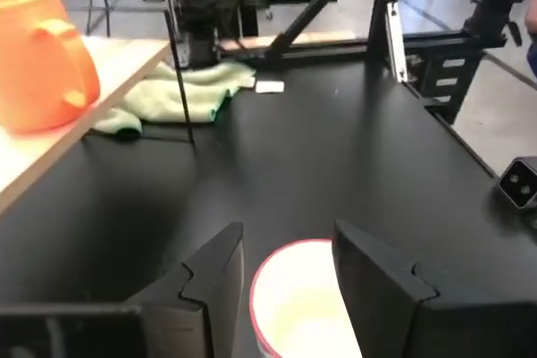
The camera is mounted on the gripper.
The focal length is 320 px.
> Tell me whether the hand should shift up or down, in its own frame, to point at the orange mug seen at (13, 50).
up
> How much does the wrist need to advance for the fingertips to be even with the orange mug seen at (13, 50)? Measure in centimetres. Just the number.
13.0
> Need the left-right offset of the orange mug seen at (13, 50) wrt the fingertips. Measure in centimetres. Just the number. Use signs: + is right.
-17.3
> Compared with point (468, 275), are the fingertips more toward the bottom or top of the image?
top
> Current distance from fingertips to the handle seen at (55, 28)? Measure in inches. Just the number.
8.1
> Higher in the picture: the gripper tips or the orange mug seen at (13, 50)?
the orange mug seen at (13, 50)
